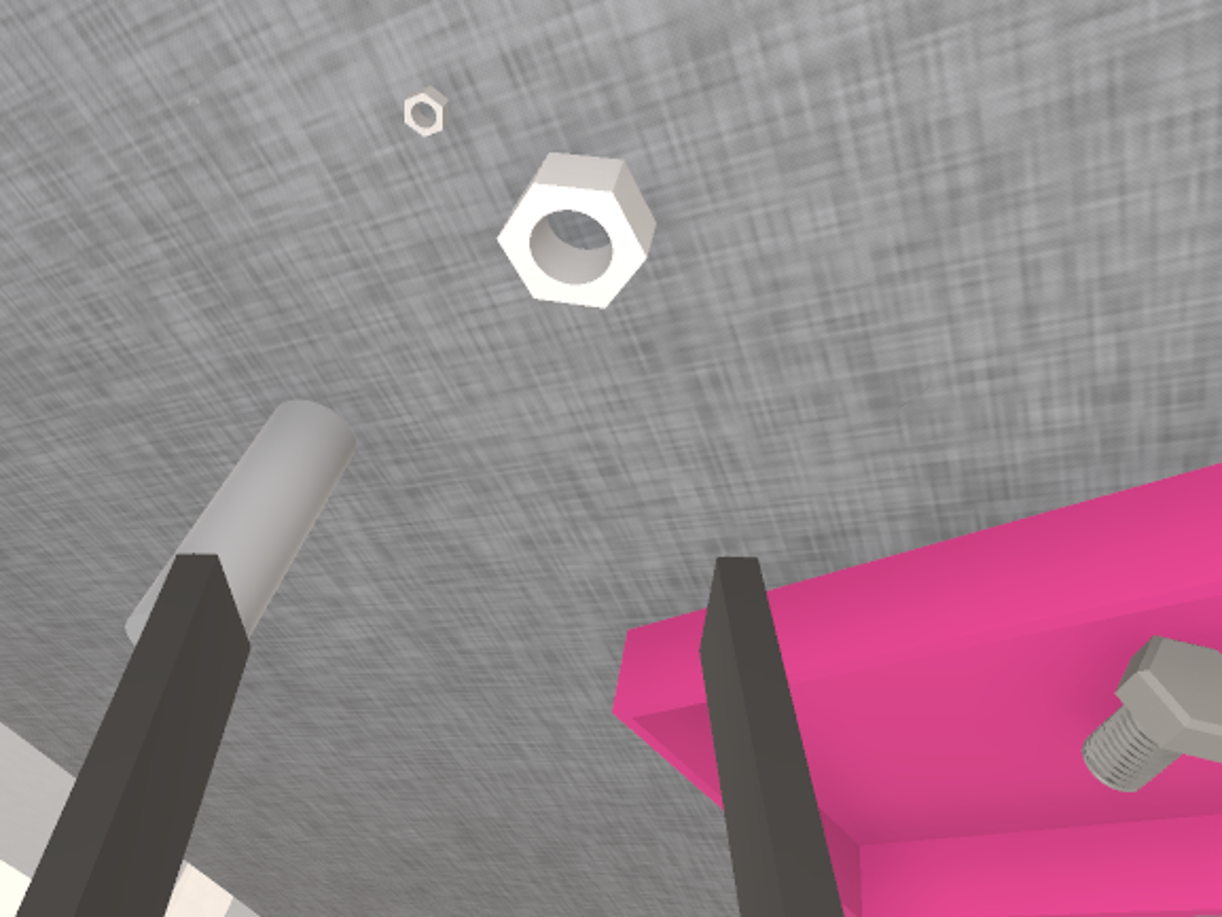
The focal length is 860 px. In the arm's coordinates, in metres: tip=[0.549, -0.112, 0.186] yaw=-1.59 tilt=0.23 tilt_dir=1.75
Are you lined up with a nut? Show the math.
Nut: pixel (568, 263)
Going straight down, the gripper lands at: (631, 153)
Offset right in the image ~ -0.013 m
Offset up in the image ~ -0.027 m
Image right, in the arm's axes = (cos(yaw), sin(yaw)) = (cos(-1.59), sin(-1.59)) = (-0.019, -1.000)
Image up, in the arm's axes = (-sin(yaw), cos(yaw)) = (1.000, -0.019)
Move = offset right * image right + offset up * image up = -0.013 * (-0.019, -1.000) + (-0.027) * (1.000, -0.019) = (-0.027, 0.014) m
New position = tip + move = (0.549, -0.112) + (-0.027, 0.014) = (0.522, -0.098) m
Length of the move = sqrt((-0.027)**2 + 0.014**2) = 0.030 m
Lined up (within 0.02 m)? 0.030 >= 0.02, so no
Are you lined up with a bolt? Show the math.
Bolt: pixel (1159, 714)
Going straight down, the gripper lands at: (631, 153)
Offset right in the image ~ 0.170 m
Offset up in the image ~ -0.142 m
Image right, in the arm's axes = (cos(yaw), sin(yaw)) = (cos(-1.59), sin(-1.59)) = (-0.019, -1.000)
Image up, in the arm's axes = (-sin(yaw), cos(yaw)) = (1.000, -0.019)
Move = offset right * image right + offset up * image up = 0.170 * (-0.019, -1.000) + (-0.142) * (1.000, -0.019) = (-0.145, -0.167) m
New position = tip + move = (0.549, -0.112) + (-0.145, -0.167) = (0.404, -0.279) m
Length of the move = sqrt((-0.145)**2 + (-0.167)**2) = 0.221 m
Lined up (within 0.02 m)? 0.221 >= 0.02, so no
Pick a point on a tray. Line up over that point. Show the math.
Tray: pixel (985, 725)
Going straight down, the gripper lands at: (631, 153)
Offset right in the image ~ 0.146 m
Offset up in the image ~ -0.205 m
Image right, in the arm's axes = (cos(yaw), sin(yaw)) = (cos(-1.59), sin(-1.59)) = (-0.019, -1.000)
Image up, in the arm's axes = (-sin(yaw), cos(yaw)) = (1.000, -0.019)
Move = offset right * image right + offset up * image up = 0.146 * (-0.019, -1.000) + (-0.205) * (1.000, -0.019) = (-0.208, -0.142) m
New position = tip + move = (0.549, -0.112) + (-0.208, -0.142) = (0.341, -0.254) m
Length of the move = sqrt((-0.208)**2 + (-0.142)**2) = 0.252 m
Lined up before moving (within 0.02 m)? 0.252 >= 0.02, so no
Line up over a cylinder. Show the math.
Cylinder: pixel (265, 507)
Going straight down, the gripper lands at: (631, 153)
Offset right in the image ~ -0.096 m
Offset up in the image ~ -0.102 m
Image right, in the arm's axes = (cos(yaw), sin(yaw)) = (cos(-1.59), sin(-1.59)) = (-0.019, -1.000)
Image up, in the arm's axes = (-sin(yaw), cos(yaw)) = (1.000, -0.019)
Move = offset right * image right + offset up * image up = -0.096 * (-0.019, -1.000) + (-0.102) * (1.000, -0.019) = (-0.100, 0.098) m
New position = tip + move = (0.549, -0.112) + (-0.100, 0.098) = (0.449, -0.014) m
Length of the move = sqrt((-0.100)**2 + 0.098**2) = 0.140 m
Lined up before moving (within 0.02 m)? 0.140 >= 0.02, so no
